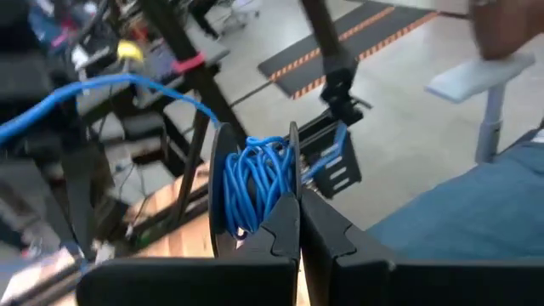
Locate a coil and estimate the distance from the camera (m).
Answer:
(255,184), 0.121 m

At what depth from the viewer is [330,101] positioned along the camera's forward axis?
65.0 cm

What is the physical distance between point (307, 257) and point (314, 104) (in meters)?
2.164

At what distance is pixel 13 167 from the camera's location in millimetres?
196

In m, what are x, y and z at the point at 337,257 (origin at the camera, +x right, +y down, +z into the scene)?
(0.014, 0.022, 0.060)

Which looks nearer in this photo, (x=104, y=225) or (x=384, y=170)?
(x=104, y=225)

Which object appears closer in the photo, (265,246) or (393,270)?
(393,270)

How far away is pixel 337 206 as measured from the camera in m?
1.445

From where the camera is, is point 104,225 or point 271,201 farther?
point 104,225

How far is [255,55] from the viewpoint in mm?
3366

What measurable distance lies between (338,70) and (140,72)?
2.589 feet

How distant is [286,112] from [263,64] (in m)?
1.146

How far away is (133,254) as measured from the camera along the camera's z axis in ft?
2.092

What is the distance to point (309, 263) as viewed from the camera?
0.084 metres

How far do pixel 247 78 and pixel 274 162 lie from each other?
2.982 m

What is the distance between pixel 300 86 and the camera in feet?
8.087

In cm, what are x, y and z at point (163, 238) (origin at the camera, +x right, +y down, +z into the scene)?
(-26.2, 19.6, 64.8)

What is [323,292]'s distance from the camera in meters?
0.075
